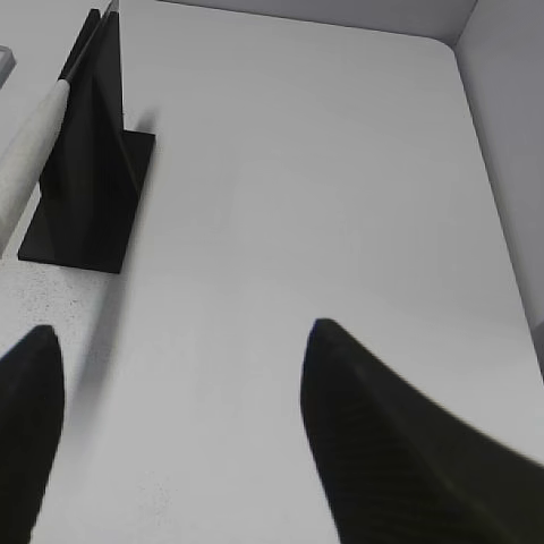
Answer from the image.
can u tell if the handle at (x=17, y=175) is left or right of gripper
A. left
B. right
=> A.
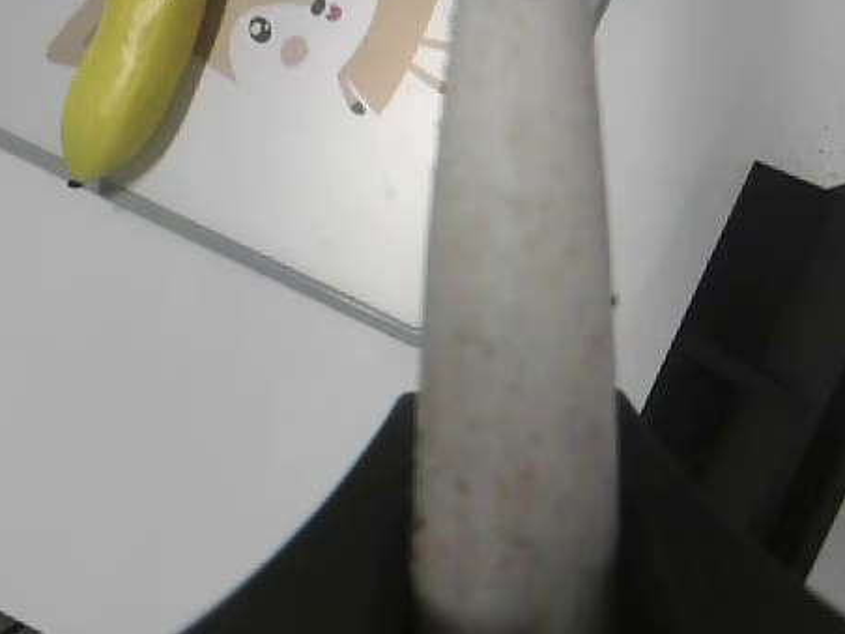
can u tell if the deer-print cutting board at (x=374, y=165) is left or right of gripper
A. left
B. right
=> A.
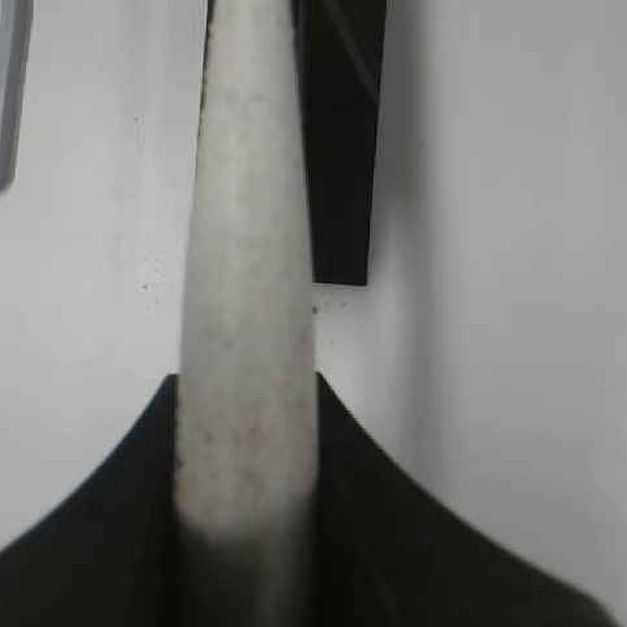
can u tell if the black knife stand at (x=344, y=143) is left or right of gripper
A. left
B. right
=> B.
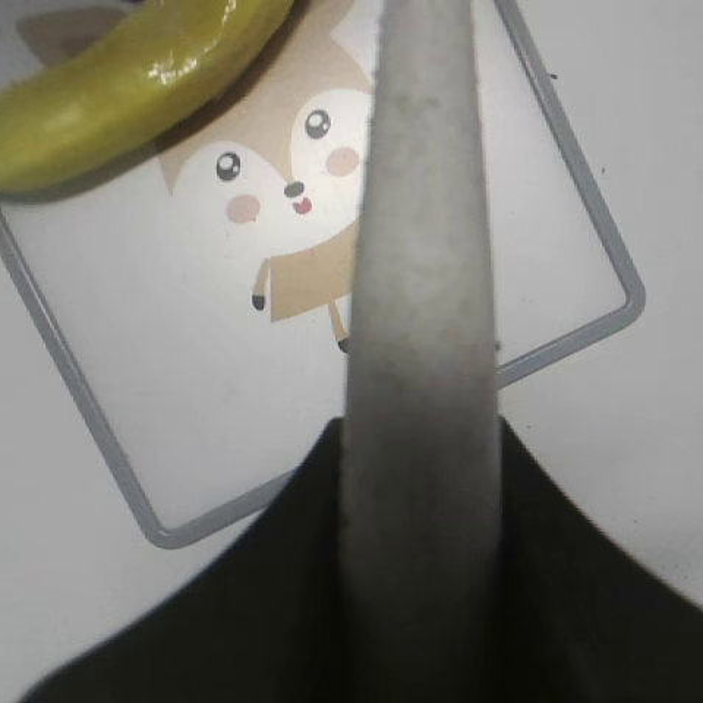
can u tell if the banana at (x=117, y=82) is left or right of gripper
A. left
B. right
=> A.
